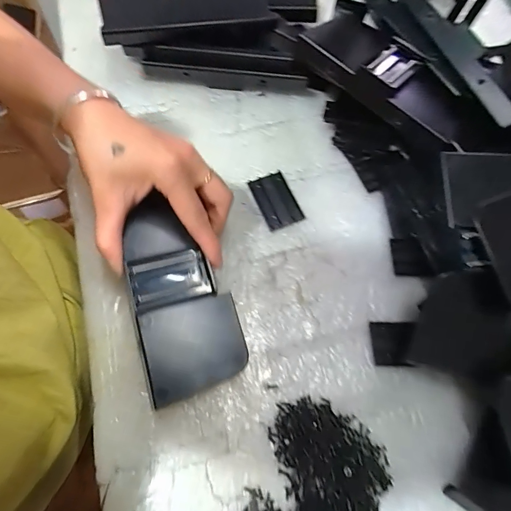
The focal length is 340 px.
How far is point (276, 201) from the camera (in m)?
0.317
